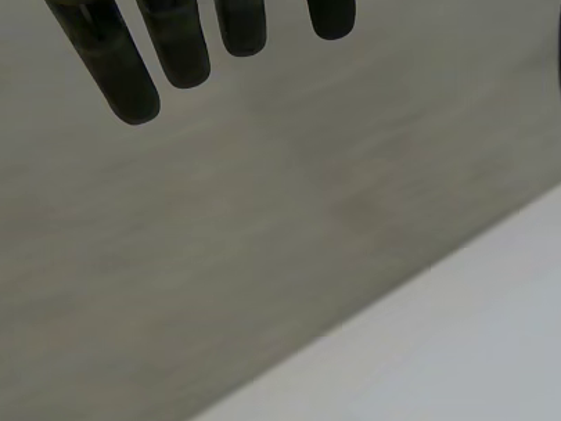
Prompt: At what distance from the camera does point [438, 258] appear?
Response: approximately 0.640 m

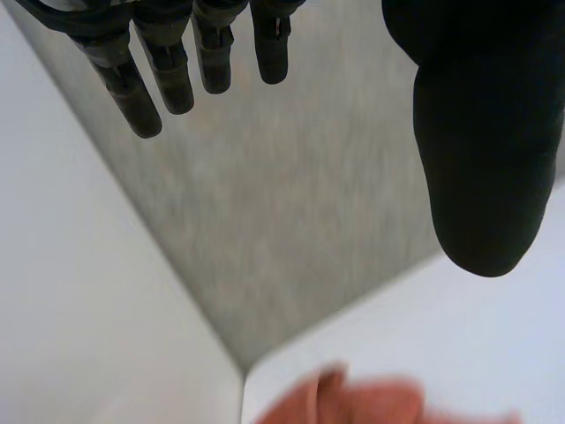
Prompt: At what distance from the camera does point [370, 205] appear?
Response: approximately 0.597 m

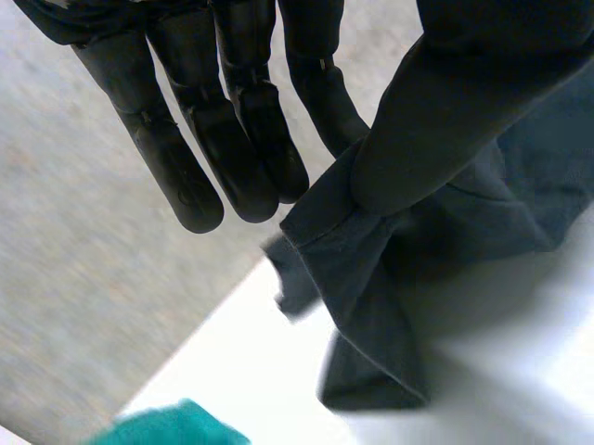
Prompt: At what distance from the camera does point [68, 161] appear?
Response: approximately 0.585 m

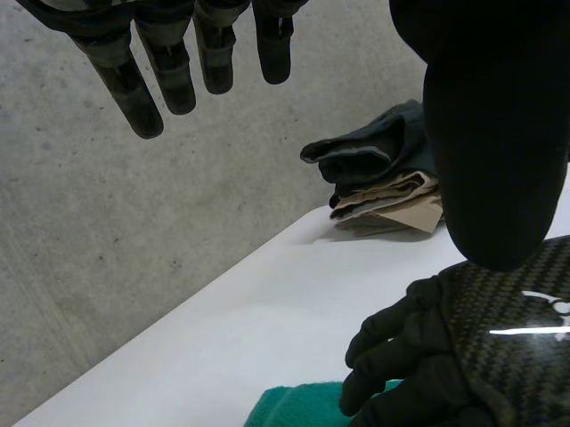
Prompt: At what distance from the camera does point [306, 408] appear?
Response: approximately 0.255 m

